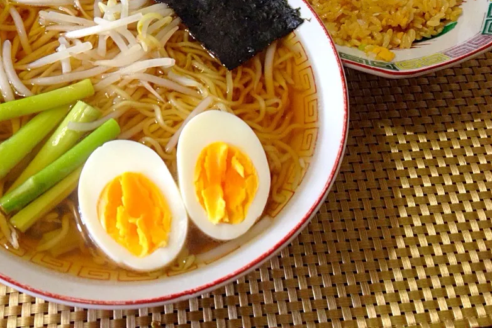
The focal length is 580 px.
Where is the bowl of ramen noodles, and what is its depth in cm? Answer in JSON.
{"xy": [123, 117], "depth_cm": 27.6}
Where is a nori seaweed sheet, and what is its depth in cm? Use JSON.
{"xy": [226, 5], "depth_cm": 29.4}
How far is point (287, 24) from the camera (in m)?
0.285
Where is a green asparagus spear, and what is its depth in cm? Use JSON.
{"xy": [58, 168], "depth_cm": 24.9}
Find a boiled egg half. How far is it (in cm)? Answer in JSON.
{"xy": [132, 205], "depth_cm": 23.0}
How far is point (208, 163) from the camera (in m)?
0.243
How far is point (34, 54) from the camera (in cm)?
28.9
